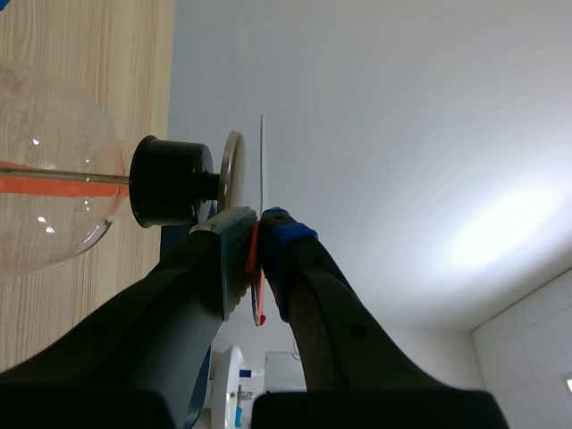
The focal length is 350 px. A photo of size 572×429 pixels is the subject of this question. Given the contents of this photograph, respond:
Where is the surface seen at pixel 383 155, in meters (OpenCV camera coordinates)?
(0.332, -0.203, 1.257)

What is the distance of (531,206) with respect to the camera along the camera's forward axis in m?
1.49

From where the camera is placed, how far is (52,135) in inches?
4.75

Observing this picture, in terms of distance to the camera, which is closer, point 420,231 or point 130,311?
point 130,311

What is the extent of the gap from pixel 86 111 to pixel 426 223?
163.3 cm

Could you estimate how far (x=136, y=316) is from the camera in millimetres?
66

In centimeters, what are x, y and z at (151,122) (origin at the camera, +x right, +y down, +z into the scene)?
(-18.2, -11.6, 45.2)

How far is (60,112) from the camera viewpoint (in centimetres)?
12.4

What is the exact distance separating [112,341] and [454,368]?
3.09 meters

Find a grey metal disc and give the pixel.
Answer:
(234, 170)

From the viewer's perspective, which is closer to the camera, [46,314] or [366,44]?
[46,314]

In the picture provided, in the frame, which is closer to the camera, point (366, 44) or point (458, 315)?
point (366, 44)

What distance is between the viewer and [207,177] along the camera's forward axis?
0.475 ft

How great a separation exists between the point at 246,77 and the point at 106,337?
1.02 m

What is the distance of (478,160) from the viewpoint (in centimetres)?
127.8

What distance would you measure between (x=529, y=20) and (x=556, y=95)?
0.30 meters

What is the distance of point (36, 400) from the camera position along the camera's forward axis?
42 millimetres

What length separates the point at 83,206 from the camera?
5.31 inches
